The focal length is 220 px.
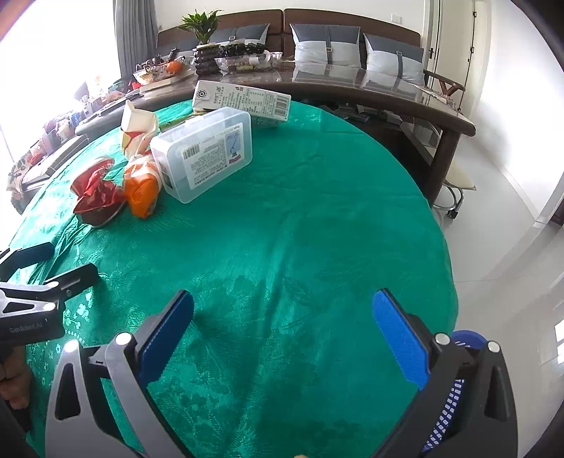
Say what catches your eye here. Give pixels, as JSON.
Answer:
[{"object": "blue basket", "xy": [465, 338]}]

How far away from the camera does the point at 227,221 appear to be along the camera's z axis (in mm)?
157

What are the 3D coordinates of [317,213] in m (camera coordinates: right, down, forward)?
(0.027, -0.015, 0.163)

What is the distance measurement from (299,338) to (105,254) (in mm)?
160

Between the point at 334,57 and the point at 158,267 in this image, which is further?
the point at 334,57

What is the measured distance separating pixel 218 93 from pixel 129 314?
237 millimetres

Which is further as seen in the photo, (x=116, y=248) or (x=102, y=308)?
(x=116, y=248)

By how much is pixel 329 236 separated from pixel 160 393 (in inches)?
5.72

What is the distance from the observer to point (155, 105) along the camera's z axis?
416 mm

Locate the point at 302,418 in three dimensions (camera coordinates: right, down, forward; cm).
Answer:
(1.0, 8.7, 7.4)

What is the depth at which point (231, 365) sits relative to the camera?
0.09 metres

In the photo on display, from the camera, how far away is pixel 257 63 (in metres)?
0.52

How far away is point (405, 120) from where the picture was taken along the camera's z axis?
2.501 ft

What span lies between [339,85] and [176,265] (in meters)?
0.48

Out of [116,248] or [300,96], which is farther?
[300,96]

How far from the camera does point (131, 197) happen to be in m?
0.15

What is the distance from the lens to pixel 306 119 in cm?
29.7

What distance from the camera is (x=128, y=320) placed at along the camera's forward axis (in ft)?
0.34
